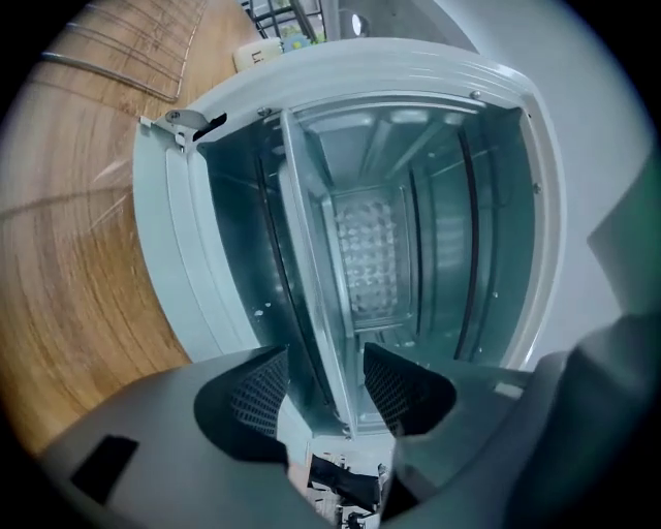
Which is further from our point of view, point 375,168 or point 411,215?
point 411,215

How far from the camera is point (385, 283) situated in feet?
1.05

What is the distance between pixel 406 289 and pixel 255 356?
1.064ft

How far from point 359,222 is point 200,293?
0.910ft

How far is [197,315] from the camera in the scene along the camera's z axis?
0.06 metres

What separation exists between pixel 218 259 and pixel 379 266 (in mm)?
288

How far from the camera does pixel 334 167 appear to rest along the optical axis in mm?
162

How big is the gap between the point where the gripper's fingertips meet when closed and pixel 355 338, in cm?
22.7

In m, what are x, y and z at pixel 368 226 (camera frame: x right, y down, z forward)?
(0.075, -0.075, 0.294)

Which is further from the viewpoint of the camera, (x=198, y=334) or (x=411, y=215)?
(x=411, y=215)

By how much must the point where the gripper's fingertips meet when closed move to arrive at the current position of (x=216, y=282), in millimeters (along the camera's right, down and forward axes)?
(-70, -44, -35)

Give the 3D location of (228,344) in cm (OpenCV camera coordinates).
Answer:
(-5.8, 4.5, 7.5)

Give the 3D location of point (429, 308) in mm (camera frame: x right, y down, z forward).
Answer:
(180, 77, 248)

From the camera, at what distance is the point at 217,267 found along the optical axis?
0.08m

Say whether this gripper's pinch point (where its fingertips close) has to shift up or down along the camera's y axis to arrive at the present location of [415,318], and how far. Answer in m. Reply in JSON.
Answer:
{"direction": "down", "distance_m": 0.059}

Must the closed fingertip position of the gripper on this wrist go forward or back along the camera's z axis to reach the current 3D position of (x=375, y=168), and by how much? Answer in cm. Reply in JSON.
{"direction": "forward", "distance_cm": 7.4}

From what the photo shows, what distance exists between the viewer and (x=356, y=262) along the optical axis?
0.32 metres

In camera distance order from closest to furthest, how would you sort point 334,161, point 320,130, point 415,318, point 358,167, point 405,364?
point 405,364
point 320,130
point 334,161
point 358,167
point 415,318

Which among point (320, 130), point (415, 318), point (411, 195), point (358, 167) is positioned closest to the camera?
point (320, 130)

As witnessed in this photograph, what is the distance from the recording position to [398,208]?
275mm

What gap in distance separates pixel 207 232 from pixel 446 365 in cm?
13.1

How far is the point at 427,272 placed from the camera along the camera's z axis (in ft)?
0.79

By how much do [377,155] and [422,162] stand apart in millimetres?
73

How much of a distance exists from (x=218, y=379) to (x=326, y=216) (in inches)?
9.55

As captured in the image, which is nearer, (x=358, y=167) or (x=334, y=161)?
(x=334, y=161)

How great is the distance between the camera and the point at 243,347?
8.5cm

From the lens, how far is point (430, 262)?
23.1cm
